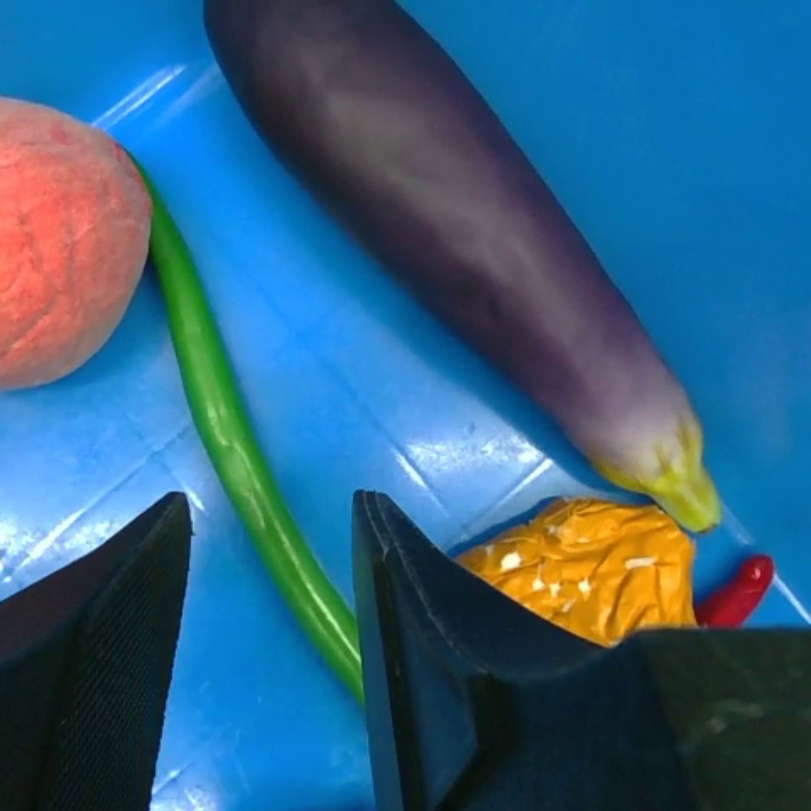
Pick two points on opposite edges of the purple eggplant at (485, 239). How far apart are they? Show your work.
Real span ≈ 4.2 cm
Edge pixels: (419, 301), (545, 185)
Apparent span = √((545 - 419)² + (301 - 185)²) = 171 px
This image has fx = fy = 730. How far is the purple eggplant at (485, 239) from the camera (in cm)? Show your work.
Distance from the camera = focal length · real span / apparent span = 730 · 4.2 / 171 = 17.9 cm
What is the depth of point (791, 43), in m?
0.12
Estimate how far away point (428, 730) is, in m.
0.07
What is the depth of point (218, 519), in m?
0.21
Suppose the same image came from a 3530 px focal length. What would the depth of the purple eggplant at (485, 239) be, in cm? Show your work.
Distance from the camera = focal length · real span / apparent span = 3530 · 4.2 / 171 = 86.7 cm
